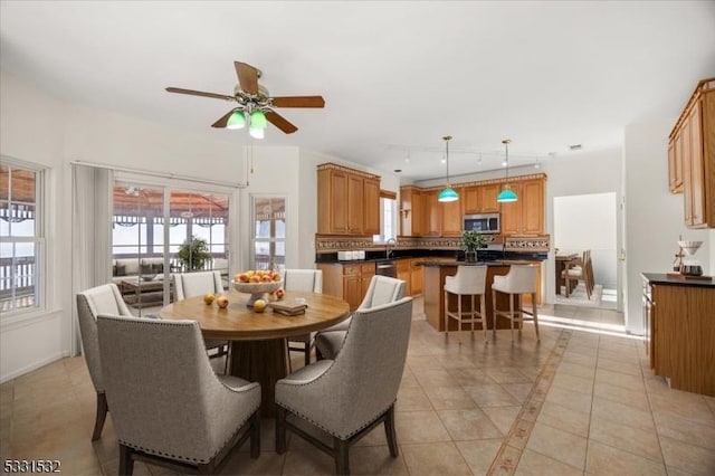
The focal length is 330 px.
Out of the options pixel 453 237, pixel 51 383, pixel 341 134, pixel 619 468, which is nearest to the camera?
pixel 619 468

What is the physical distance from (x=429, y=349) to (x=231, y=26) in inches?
136

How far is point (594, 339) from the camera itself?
3.99m

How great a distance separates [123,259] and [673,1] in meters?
5.31

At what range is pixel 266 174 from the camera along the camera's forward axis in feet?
16.5

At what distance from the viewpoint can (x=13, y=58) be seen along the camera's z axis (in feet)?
8.57

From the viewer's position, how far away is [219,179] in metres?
4.68

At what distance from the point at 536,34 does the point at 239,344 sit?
2989 mm

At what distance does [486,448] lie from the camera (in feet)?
6.43

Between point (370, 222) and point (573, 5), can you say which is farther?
point (370, 222)

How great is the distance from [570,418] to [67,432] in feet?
10.9

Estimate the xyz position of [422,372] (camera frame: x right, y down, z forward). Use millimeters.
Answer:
(605, 1246, 3059)

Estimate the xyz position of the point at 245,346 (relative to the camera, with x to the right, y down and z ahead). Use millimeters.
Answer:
(-765, 742, 2252)

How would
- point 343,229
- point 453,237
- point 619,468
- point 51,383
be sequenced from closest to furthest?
point 619,468 → point 51,383 → point 343,229 → point 453,237

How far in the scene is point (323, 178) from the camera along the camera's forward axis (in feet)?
17.4

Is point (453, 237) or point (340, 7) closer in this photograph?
point (340, 7)

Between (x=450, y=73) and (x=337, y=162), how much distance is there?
126 inches

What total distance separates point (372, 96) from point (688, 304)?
10.7 ft

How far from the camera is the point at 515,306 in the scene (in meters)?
4.34

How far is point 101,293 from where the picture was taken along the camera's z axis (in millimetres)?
2113

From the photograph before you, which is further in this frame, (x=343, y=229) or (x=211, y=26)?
(x=343, y=229)

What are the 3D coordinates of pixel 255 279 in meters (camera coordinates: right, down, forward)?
(-0.74, 0.30, 2.39)

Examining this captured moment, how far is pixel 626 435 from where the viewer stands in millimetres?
2084
